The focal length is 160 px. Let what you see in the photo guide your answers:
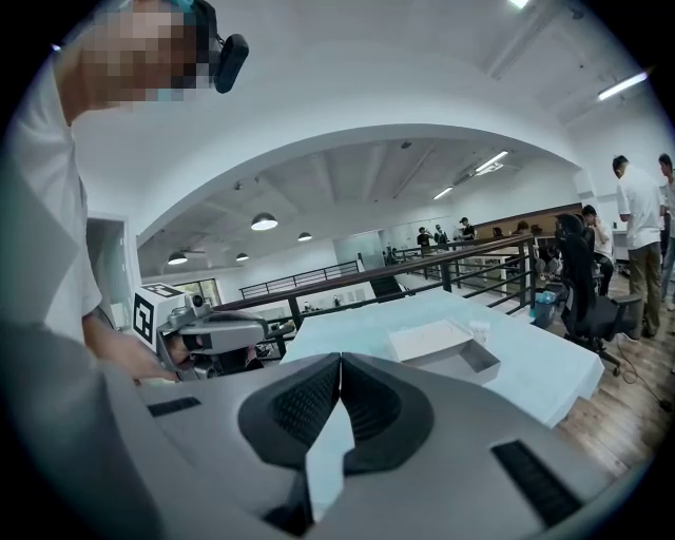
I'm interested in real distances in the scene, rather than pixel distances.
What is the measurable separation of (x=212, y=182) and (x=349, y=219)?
463.0cm

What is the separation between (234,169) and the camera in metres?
1.166

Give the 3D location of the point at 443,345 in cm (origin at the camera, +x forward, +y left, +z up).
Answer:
(39.9, -30.9, -21.8)

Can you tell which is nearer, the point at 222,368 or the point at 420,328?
the point at 222,368

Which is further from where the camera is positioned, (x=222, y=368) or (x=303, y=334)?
(x=303, y=334)

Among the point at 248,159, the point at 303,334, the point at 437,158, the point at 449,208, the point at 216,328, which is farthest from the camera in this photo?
the point at 449,208

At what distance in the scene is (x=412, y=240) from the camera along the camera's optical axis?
5445 millimetres

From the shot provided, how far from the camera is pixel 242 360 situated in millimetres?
192

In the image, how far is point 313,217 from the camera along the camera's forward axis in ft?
17.827

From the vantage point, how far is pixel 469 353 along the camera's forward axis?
381 millimetres

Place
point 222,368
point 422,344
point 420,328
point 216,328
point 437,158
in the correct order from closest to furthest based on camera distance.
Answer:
1. point 216,328
2. point 222,368
3. point 422,344
4. point 420,328
5. point 437,158

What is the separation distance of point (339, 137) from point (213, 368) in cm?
166.0

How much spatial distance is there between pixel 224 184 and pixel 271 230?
4382 millimetres

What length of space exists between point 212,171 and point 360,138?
1453 millimetres

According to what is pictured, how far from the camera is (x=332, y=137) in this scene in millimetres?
1142

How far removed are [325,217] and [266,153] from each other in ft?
14.437

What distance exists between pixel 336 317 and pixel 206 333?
935 millimetres

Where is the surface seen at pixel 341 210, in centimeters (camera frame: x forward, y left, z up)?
(541.7, -6.0, 219.3)

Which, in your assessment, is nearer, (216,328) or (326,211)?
(216,328)

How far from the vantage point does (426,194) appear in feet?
17.483

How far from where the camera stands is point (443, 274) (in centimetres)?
118.2

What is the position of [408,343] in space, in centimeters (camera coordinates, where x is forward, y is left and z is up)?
(46.1, -22.1, -22.8)

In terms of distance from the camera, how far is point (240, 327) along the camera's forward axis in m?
0.156
